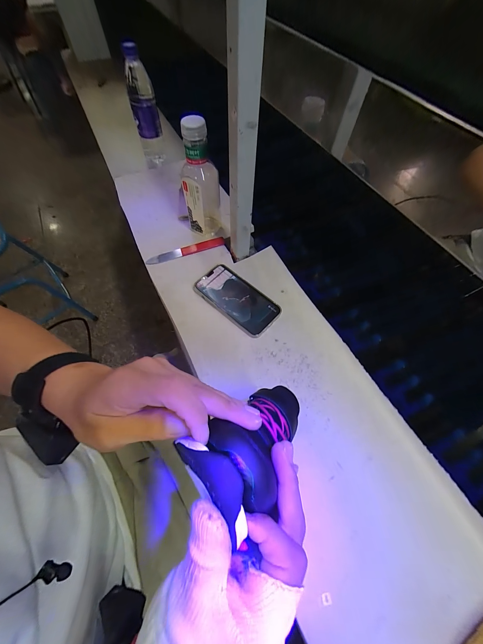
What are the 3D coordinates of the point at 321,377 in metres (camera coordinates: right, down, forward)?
(0.131, 0.091, 0.413)

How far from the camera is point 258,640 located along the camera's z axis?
0.455 feet

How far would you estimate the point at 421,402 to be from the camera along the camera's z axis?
1.526 feet

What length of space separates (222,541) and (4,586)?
17.9cm

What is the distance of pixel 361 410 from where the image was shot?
0.384 metres

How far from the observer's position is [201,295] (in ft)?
1.580

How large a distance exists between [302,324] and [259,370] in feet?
0.387

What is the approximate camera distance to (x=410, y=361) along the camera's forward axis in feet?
1.640

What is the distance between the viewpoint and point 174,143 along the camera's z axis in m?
0.790

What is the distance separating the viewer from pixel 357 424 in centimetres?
37.7

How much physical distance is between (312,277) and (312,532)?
0.478 m

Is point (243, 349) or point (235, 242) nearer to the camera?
point (243, 349)

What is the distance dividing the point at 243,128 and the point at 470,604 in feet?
2.028

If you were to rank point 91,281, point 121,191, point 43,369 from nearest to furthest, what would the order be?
point 43,369 < point 121,191 < point 91,281

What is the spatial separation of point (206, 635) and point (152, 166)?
2.890 feet

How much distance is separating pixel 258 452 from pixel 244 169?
0.361 m

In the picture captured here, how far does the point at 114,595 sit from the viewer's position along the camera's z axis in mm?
214

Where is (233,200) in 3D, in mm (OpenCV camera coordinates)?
(-13, -200, 417)

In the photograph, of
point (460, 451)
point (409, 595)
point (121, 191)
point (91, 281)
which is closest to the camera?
point (409, 595)

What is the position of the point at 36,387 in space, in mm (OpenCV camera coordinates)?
(-189, 61, 233)

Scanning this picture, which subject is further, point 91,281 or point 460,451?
point 91,281

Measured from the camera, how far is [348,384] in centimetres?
40.5

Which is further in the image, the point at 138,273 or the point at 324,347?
the point at 138,273
